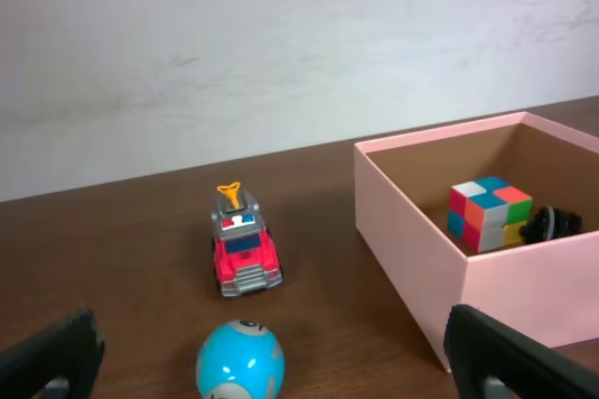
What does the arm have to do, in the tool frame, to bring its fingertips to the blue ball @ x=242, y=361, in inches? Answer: left 1 inch; down 5 inches; forward 3 inches
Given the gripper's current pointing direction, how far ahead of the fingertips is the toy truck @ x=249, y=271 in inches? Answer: around 8 inches
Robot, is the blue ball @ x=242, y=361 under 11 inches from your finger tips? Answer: yes
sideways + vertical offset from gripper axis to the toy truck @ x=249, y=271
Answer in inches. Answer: left 1 inch; down 5 inches
